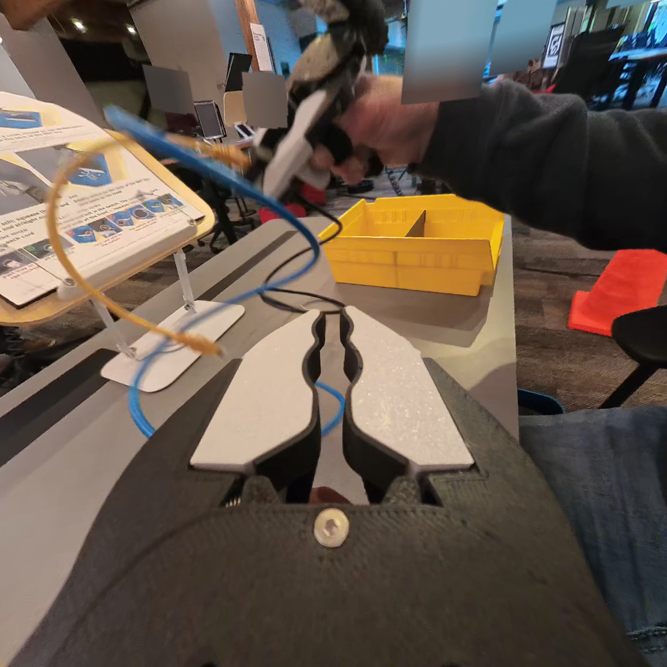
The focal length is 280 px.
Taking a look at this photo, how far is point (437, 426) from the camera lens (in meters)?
0.07

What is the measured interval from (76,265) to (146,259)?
76 millimetres

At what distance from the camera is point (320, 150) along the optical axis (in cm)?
25.2

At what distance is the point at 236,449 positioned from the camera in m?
0.07

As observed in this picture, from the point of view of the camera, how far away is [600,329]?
3.967 ft

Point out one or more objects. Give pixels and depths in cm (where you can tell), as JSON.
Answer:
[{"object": "yellow divided bin", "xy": [411, 252], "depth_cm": 45.1}, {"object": "instruction board", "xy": [90, 202], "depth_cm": 39.7}, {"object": "red cone", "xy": [620, 288], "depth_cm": 113.8}, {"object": "cords", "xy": [223, 176]}, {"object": "white-based stand", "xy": [161, 370], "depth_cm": 44.9}]

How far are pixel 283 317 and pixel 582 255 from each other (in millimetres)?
2081

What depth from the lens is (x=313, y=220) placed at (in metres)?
0.93

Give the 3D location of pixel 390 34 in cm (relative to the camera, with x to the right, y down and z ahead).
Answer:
(97.0, -506.7, 474.9)

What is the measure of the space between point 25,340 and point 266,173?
2.66 meters

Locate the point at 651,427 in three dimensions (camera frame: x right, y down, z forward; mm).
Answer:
(317, 94, 278)

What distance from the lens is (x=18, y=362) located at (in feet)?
4.88

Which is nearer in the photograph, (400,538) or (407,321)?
(400,538)

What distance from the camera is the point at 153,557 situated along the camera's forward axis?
4.5cm

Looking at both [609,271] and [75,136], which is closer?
[75,136]

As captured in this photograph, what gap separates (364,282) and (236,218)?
12.627 feet

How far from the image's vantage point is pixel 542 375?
44.48 inches
